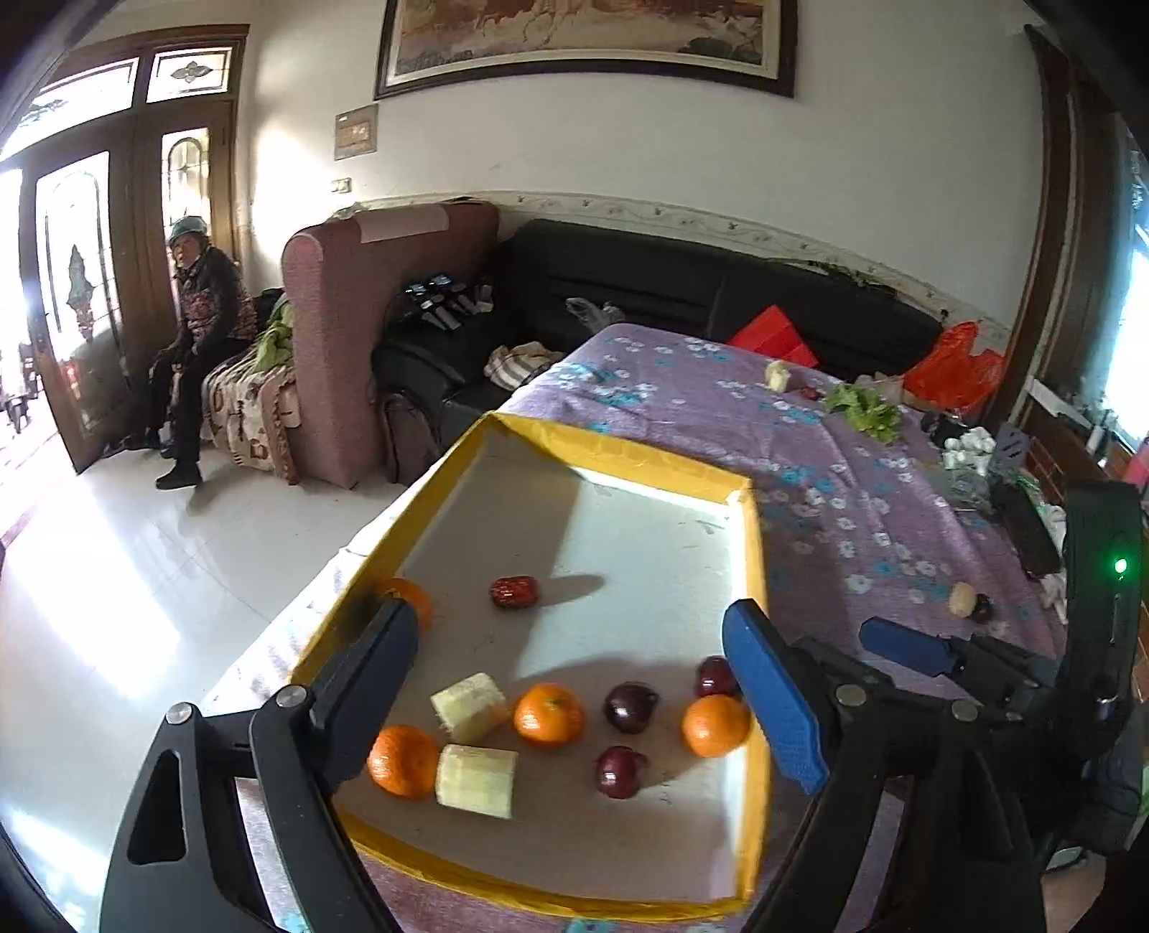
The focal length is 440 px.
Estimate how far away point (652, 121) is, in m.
1.27
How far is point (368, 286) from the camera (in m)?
1.12
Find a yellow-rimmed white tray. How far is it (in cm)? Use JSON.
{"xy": [633, 459], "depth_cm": 36.1}
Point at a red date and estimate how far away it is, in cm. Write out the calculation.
Position in the image: (514, 591)
Endpoints: (490, 595), (538, 591)
Size in the image = sqrt((538 - 490)^2 + (595 - 591)^2) = 48 px
Real size: about 3.0 cm
Depth = focal length * real size / size in the image = 440 * 3.0 / 48 = 27.5 cm
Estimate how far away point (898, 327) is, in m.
1.21
